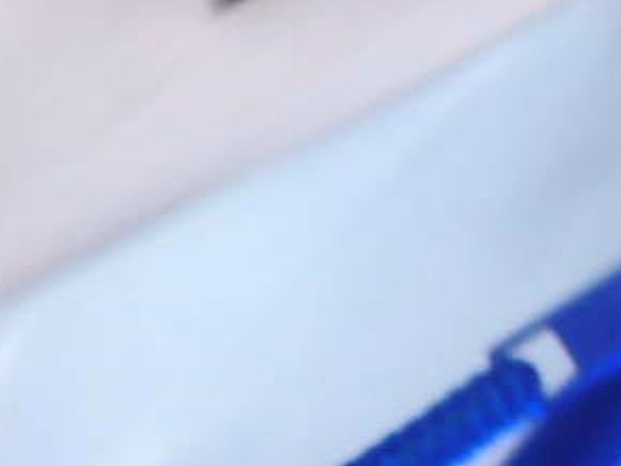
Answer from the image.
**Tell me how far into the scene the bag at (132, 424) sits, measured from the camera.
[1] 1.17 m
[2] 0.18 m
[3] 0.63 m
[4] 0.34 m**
[4]

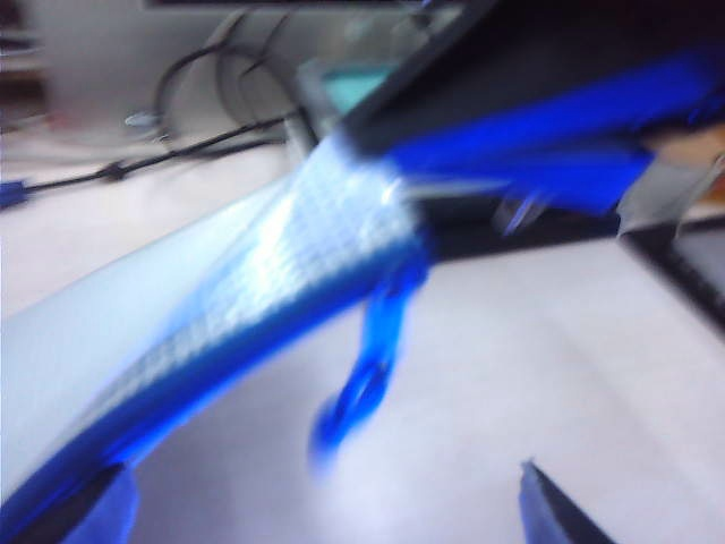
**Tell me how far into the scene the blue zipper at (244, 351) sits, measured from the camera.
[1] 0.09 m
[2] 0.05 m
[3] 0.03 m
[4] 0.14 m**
[1]

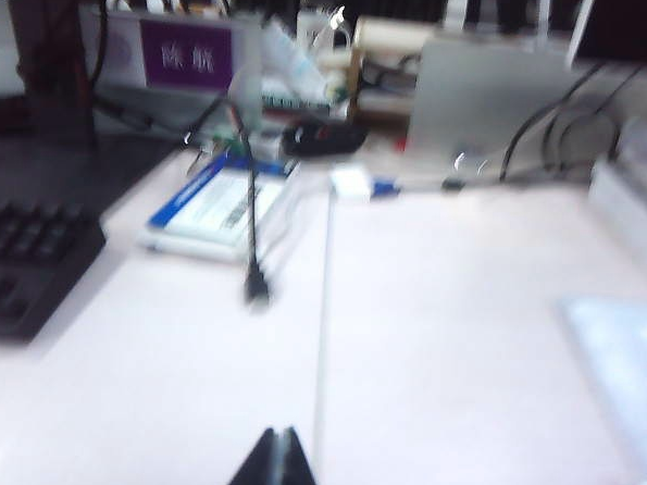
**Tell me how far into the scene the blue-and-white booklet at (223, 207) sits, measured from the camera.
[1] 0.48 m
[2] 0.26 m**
[1]

